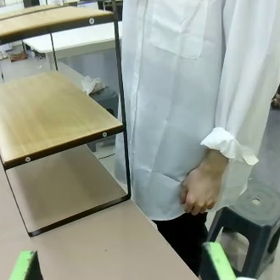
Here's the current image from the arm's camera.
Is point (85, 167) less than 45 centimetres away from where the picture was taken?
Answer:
No
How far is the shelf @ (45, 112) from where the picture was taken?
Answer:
Around 55.6 centimetres
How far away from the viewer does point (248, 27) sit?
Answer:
Around 50.3 centimetres
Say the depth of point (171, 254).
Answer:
Around 46.3 centimetres
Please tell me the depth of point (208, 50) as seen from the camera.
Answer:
Around 56.1 centimetres
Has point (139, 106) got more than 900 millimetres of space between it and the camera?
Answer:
No
